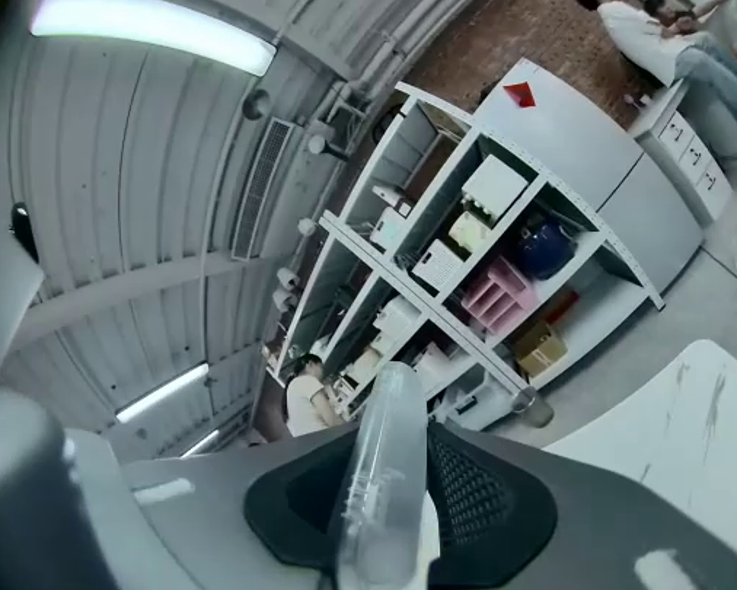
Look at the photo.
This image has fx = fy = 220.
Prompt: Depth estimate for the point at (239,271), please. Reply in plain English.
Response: Close to 2.46 m.

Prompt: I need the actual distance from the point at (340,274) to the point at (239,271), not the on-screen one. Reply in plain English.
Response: Best guess: 1.30 m.

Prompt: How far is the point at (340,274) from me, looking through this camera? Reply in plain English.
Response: 2.08 m or so.

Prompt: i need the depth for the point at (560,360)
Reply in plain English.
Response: The depth is 0.97 m.

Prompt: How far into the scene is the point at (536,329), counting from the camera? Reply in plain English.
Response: That's 1.23 m.

